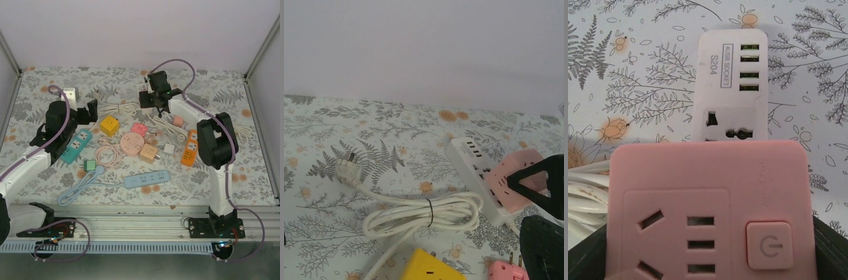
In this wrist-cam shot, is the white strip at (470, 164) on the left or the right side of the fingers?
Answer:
Right
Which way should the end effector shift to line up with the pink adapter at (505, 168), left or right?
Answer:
Right
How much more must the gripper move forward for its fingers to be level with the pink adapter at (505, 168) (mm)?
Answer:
222mm
